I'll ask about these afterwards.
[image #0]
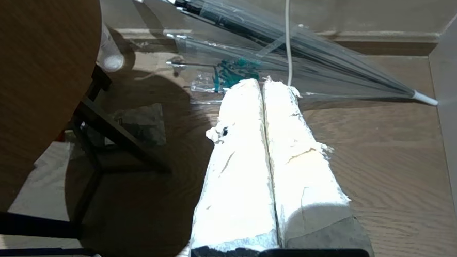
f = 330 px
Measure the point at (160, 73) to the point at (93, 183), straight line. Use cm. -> The distance separating the point at (160, 73) and the point at (93, 183) is roughly 30.3cm.
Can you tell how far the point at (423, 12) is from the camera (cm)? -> Along the camera's viewing axis, the point at (423, 12) is 66.2cm out.
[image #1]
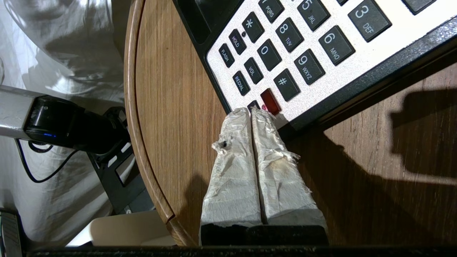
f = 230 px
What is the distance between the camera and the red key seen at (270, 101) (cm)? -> Along the camera's viewing axis, the red key seen at (270, 101) is 13.2cm out.
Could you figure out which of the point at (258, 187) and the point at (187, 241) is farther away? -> Comparing the point at (187, 241) and the point at (258, 187), the more distant object is the point at (187, 241).
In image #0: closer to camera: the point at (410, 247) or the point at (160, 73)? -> The nearer to the camera, of the point at (410, 247) and the point at (160, 73), is the point at (410, 247).
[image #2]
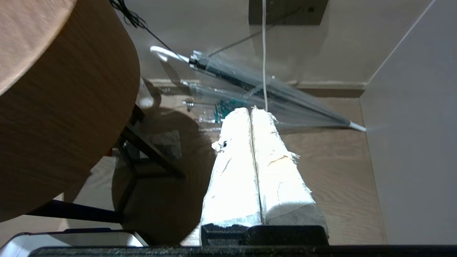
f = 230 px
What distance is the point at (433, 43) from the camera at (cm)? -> The camera sees the point at (433, 43) at a depth of 47.5cm.
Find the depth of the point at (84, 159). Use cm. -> The depth of the point at (84, 159) is 29.2cm.
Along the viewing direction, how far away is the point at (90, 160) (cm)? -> The camera is separated from the point at (90, 160) by 30.3cm.
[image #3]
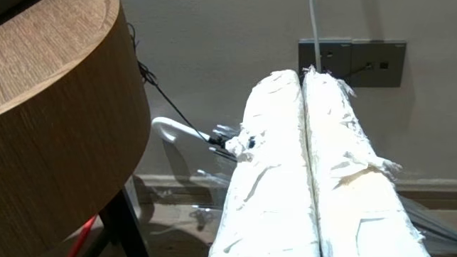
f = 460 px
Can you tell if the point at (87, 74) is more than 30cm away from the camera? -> Yes
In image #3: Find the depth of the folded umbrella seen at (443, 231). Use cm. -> Along the camera's viewing axis, the folded umbrella seen at (443, 231) is 83.3cm out.
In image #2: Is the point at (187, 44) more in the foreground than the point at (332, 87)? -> Yes
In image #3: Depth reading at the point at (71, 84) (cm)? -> The distance between the lens and the point at (71, 84) is 39.7cm.
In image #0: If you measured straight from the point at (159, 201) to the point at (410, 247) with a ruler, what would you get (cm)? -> The 3D distance between the point at (159, 201) and the point at (410, 247) comes to 51.5cm.
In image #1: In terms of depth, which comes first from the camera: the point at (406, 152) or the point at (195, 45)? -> Looking at the point at (406, 152) and the point at (195, 45), the camera sits closer to the point at (406, 152).
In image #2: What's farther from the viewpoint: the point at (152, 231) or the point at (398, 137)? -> Seen from the camera, of the point at (152, 231) and the point at (398, 137) the further one is the point at (152, 231).
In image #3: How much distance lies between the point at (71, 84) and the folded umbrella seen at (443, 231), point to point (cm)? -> The actual distance between the point at (71, 84) and the folded umbrella seen at (443, 231) is close to 72.6cm.
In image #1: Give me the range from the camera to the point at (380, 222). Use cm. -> The scene depth at the point at (380, 222) is 13.4cm.
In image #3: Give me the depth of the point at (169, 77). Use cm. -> The range from the camera to the point at (169, 77) is 82.7cm.
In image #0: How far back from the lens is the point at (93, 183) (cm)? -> Along the camera's viewing axis, the point at (93, 183) is 72.5cm out.
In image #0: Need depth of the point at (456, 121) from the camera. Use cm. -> The distance between the camera and the point at (456, 121) comes out to 66.6cm.
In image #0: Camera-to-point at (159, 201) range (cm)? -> Relative to the camera, the point at (159, 201) sits at a depth of 71.8cm.
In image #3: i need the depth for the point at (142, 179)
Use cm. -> The estimated depth of the point at (142, 179) from the camera is 104.2cm.
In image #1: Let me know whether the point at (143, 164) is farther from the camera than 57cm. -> No
